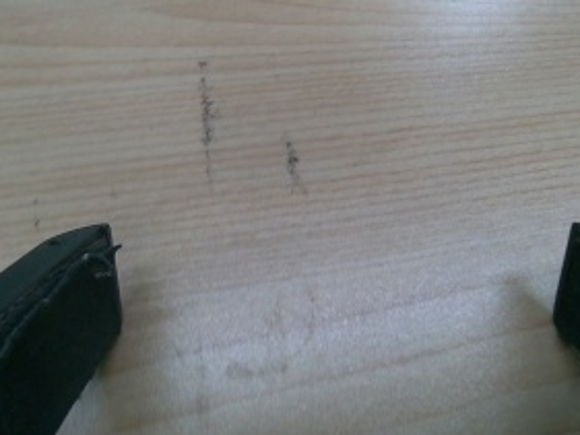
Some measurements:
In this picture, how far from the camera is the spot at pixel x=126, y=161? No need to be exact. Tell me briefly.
112 mm from the camera.
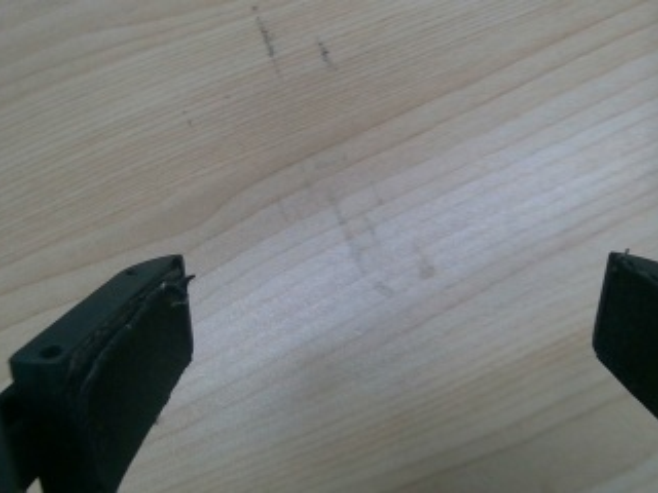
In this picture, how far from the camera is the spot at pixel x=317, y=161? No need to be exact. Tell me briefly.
173 mm from the camera.
